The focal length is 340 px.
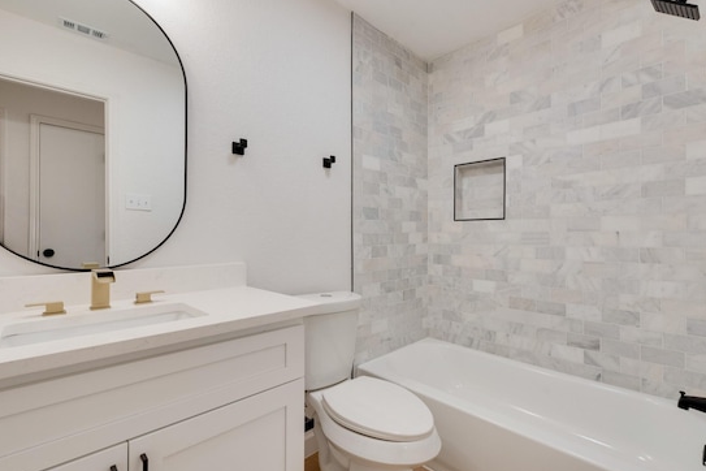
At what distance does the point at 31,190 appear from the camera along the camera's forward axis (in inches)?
42.6

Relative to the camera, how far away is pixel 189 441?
0.82 metres

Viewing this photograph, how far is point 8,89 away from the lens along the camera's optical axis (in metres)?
1.04

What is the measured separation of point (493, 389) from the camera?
2.01 metres

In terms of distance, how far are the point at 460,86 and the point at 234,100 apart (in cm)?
156

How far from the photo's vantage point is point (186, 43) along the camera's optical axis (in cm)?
139

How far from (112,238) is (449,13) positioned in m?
2.06

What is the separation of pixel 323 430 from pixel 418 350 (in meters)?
1.04

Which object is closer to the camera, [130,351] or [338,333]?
[130,351]

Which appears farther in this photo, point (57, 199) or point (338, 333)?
point (338, 333)

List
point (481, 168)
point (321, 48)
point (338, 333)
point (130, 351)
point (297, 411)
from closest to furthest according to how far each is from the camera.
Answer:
point (130, 351), point (297, 411), point (338, 333), point (321, 48), point (481, 168)

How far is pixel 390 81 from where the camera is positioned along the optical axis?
2222 millimetres

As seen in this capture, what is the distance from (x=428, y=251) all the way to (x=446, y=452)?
4.21 ft

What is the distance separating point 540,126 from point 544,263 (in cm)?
79

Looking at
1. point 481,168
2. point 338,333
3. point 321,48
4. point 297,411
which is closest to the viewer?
point 297,411

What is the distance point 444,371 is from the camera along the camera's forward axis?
7.21 ft

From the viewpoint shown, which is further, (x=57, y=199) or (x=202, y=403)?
(x=57, y=199)

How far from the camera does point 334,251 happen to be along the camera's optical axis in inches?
74.7

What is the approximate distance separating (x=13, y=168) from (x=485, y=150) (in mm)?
2217

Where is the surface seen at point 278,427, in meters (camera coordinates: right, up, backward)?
(-0.21, -0.56, -0.99)

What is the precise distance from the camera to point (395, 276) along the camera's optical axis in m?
2.23

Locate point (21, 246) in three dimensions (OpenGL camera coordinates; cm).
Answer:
(-100, -3, -107)

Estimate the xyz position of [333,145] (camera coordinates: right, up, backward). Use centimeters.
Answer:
(-10, 51, -190)
